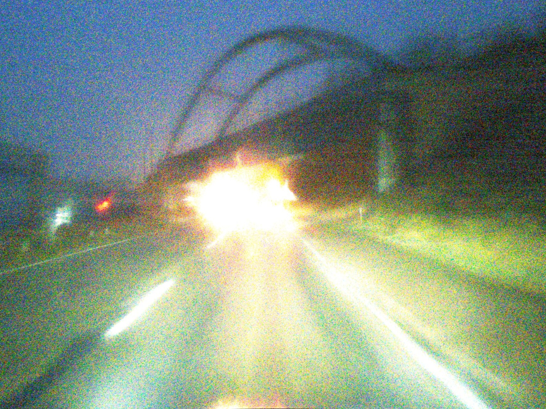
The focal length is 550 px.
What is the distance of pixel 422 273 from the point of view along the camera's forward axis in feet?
35.2

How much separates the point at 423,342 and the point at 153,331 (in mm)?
3217

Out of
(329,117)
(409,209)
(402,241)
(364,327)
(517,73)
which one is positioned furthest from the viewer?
(329,117)

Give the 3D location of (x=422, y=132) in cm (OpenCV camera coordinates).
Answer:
(788, -365, 2898)

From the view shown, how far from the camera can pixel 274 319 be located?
7273 millimetres

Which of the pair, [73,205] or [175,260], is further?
[73,205]

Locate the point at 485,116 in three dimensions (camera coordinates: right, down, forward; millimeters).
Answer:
(9694, -3841, 25035)

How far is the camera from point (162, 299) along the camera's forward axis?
348 inches

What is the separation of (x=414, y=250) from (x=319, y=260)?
116 inches

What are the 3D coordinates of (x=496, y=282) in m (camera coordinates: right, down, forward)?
(3.87, 1.29, 9.52)

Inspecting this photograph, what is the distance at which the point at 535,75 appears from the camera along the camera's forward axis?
922 inches

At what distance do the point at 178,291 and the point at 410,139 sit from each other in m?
21.9

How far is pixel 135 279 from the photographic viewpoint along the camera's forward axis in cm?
1088

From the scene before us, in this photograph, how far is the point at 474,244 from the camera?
13.1 meters

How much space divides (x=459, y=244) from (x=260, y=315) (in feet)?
27.2

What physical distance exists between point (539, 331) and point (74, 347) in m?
5.09

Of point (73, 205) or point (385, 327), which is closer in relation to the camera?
point (385, 327)

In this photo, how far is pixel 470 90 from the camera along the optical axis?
26.4 meters

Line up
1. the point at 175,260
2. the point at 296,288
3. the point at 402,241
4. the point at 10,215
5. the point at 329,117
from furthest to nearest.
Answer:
the point at 10,215 → the point at 329,117 → the point at 402,241 → the point at 175,260 → the point at 296,288

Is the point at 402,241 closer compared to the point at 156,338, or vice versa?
the point at 156,338

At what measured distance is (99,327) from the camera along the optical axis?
674cm

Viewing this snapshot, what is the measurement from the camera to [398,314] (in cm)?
789

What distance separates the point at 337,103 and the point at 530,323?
27322 millimetres
